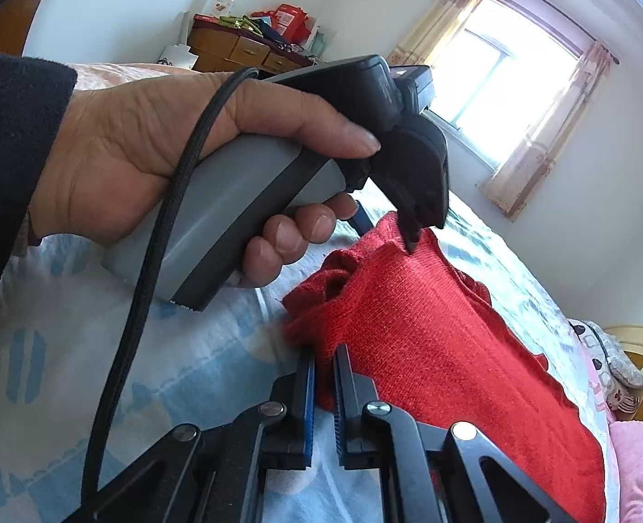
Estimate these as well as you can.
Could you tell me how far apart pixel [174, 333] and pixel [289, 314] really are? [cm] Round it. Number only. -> 6
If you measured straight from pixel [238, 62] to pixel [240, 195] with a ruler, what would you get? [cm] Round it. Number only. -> 174
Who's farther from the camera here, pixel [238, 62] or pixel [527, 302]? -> pixel [238, 62]
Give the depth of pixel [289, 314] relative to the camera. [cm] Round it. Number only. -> 15
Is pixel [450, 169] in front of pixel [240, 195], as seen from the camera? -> no
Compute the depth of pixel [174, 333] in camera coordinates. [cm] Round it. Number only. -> 10
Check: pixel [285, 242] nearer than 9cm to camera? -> no
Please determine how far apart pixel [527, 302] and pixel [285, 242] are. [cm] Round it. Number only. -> 61
